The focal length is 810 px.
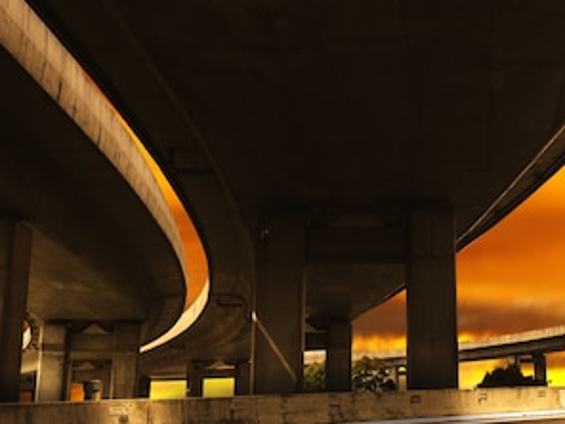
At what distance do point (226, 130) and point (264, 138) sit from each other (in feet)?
4.30

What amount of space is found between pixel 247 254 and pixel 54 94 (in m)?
20.8

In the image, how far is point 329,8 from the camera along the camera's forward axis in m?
16.0

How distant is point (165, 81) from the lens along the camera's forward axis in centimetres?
1962

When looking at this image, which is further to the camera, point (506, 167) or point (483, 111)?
point (506, 167)

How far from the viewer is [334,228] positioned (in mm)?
34193

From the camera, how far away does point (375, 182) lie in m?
29.2

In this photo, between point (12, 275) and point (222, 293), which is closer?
point (12, 275)

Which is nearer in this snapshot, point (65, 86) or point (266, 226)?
point (65, 86)

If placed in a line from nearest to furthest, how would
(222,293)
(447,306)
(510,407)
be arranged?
1. (510,407)
2. (447,306)
3. (222,293)

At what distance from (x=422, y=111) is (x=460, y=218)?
14073 mm

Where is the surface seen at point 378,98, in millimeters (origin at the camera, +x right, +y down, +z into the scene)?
(2531, -2981, 20979)

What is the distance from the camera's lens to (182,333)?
63.7 meters

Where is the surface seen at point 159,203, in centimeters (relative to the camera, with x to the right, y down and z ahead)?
(-484, -35, 3334)

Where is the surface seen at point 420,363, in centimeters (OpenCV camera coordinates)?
(526, 578, 3033)

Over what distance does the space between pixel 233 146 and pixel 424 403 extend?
9.89 m

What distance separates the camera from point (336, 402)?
2338 cm

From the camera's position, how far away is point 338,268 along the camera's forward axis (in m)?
48.1

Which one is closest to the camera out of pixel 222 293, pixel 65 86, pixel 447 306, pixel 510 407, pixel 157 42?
pixel 157 42

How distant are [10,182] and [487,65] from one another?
590 inches

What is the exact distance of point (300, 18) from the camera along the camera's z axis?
16384 millimetres

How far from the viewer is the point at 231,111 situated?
21.9 m

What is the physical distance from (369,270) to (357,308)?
16.8 m
